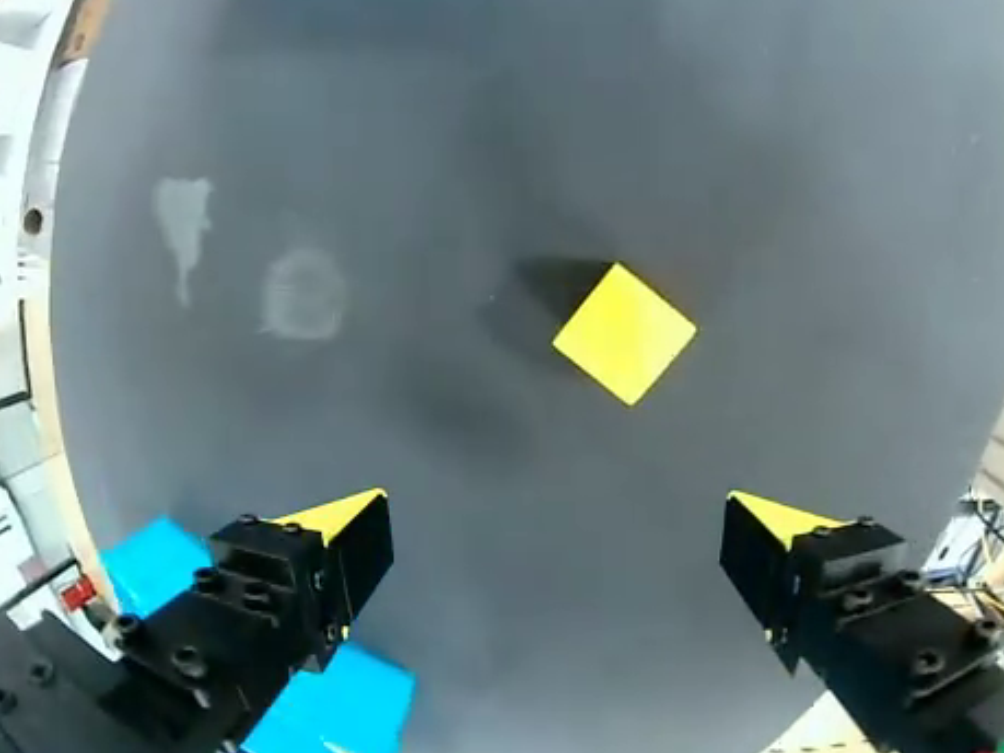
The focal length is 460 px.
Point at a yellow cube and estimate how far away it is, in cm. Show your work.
Position in the image: (624, 338)
Edge pixels: (584, 303), (666, 369)
Apparent span = sqrt((666 - 584)**2 + (369 - 303)**2) = 105 px
Physical span ~ 3.1 cm
Depth = focal length * physical span / apparent span = 460 * 3.1 / 105 = 13.6 cm
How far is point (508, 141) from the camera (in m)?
0.156
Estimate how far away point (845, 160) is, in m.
0.140
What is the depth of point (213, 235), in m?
0.181
